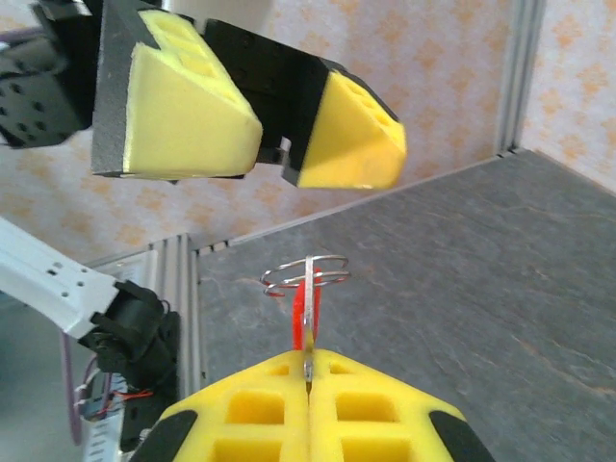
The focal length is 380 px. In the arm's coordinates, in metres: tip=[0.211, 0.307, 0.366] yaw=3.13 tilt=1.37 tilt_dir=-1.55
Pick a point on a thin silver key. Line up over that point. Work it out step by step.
Thin silver key: at (308, 357)
Going straight down, the gripper lands: below the picture
Offset right in the picture ~ 0.000 m
Offset up in the picture ~ -0.003 m
Picture right, in the arm's axes = (cos(yaw), sin(yaw)) = (cos(3.13), sin(3.13)) = (-1.000, 0.012)
Picture up, in the arm's axes = (-sin(yaw), cos(yaw)) = (-0.012, -1.000)
Move = offset right * picture right + offset up * picture up = 0.000 * (-1.000, 0.012) + (-0.003) * (-0.012, -1.000) = (0.000, 0.003) m
Target = tip + move = (0.211, 0.307) + (0.000, 0.003) = (0.211, 0.310) m
Distance to move = sqrt(0.000**2 + 0.003**2) = 0.003 m
Lined up already (within 0.02 m)? 0.003 < 0.02, so yes
